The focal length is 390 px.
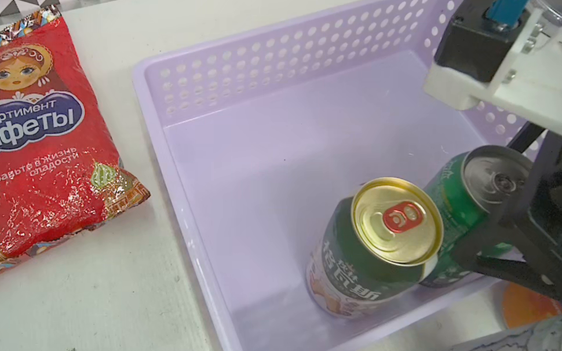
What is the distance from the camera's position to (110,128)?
1.232 ft

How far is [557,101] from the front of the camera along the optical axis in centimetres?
22.0

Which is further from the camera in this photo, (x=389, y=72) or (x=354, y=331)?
(x=389, y=72)

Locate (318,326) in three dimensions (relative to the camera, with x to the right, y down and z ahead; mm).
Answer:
(26, 112, 326)

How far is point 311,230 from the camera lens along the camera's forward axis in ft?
1.197

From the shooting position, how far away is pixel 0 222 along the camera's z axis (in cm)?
26.7

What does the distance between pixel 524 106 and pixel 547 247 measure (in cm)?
6.6

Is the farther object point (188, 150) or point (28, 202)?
point (188, 150)

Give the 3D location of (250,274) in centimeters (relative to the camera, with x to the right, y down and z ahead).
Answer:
(-2.8, 7.8, 33.4)

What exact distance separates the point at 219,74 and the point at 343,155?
0.145 m

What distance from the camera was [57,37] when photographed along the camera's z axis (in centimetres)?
36.9

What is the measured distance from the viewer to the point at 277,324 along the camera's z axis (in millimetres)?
319

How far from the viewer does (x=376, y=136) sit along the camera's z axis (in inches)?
16.86

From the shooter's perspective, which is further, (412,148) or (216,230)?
(412,148)

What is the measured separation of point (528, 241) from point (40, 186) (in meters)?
0.321

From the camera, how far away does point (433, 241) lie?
10.24 inches

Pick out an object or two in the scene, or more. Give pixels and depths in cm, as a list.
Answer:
- lavender basket (283, 44): 38.8 cm
- dark green gold-topped can (379, 249): 25.4 cm

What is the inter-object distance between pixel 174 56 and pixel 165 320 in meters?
0.205
